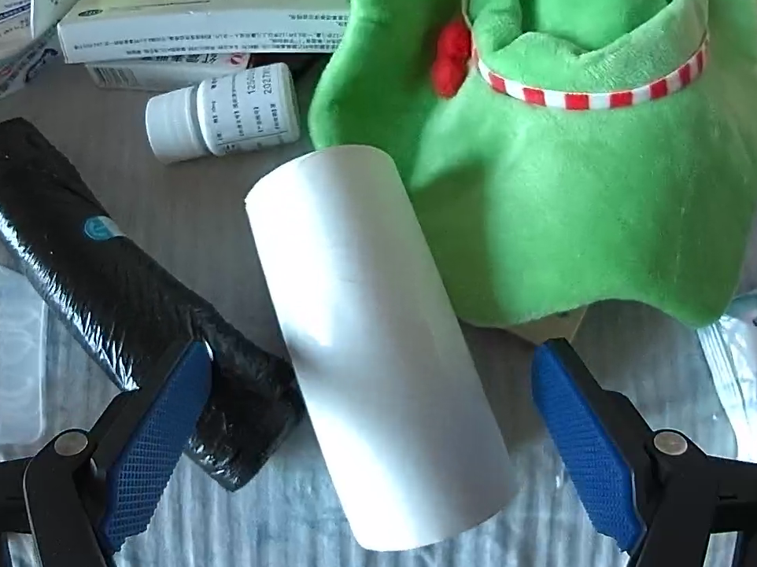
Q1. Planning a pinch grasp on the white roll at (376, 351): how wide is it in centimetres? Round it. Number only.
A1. 4

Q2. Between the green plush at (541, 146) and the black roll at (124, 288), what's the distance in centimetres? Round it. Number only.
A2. 12

